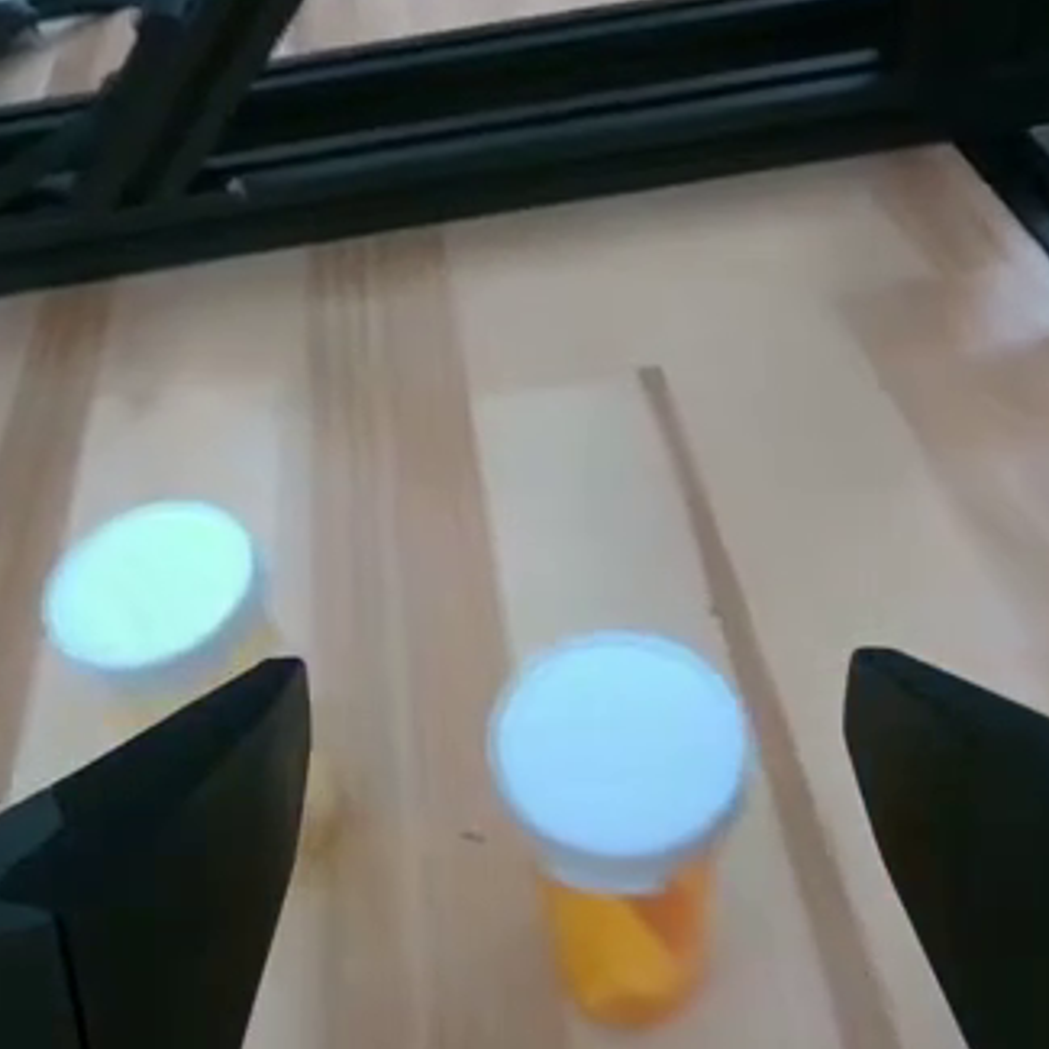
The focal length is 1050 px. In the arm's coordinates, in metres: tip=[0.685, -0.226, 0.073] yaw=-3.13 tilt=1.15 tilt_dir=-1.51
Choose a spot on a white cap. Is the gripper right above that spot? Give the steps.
White cap: pixel (618, 734)
Spot straight below the gripper: (571, 708)
Offset right in the picture ≈ 0.004 m
Offset up in the picture ≈ -0.003 m
Picture right, in the arm's axes = (cos(yaw), sin(yaw)) = (cos(-3.13), sin(-3.13)) = (-1.000, -0.012)
Picture up, in the arm's axes = (-sin(yaw), cos(yaw)) = (0.012, -1.000)
Move = offset right × picture right + offset up × picture up = 0.004 × (-1.000, -0.012) + (-0.003) × (0.012, -1.000) = (-0.004, 0.003) m
New position = tip + move = (0.685, -0.226) + (-0.004, 0.003) = (0.681, -0.223) m
Distance to move = √((-0.004)² + 0.003²) = 0.005 m
Lined up (within 0.02 m)? 0.005 < 0.02, so yes
